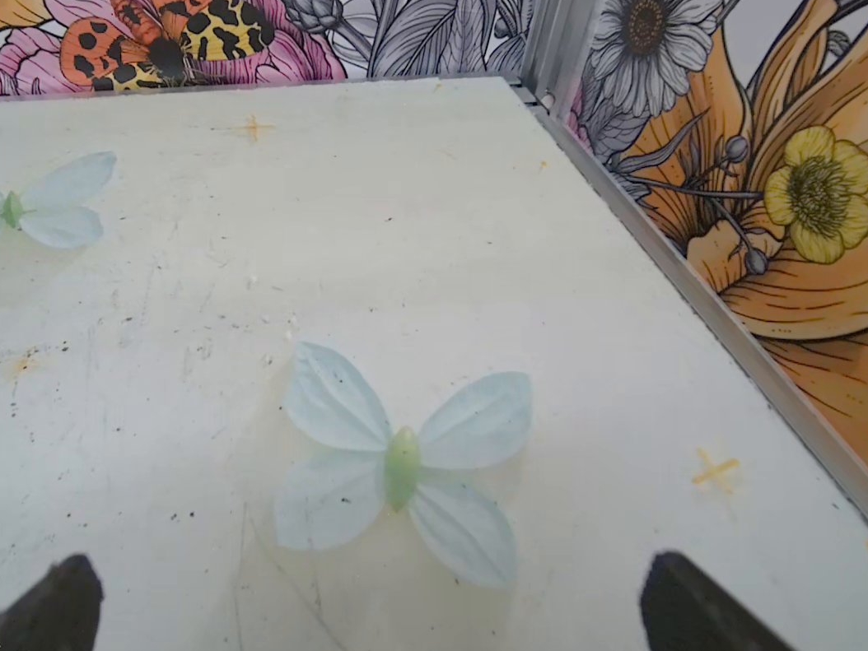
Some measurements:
[request] Tell me which way, left or right, the TCP should go for the printed butterfly at (137, 49).
[reply] left
[request] In the tool frame, what's the up-or-down component of the offset to the printed butterfly at (137, 49) from the tool axis (centimeters)?
[reply] 3.8 up
[request] Along the approach vector, what's the offset from the TCP to the printed butterfly at (137, 49) (centimeters)? Just the number.
[reply] 37.5
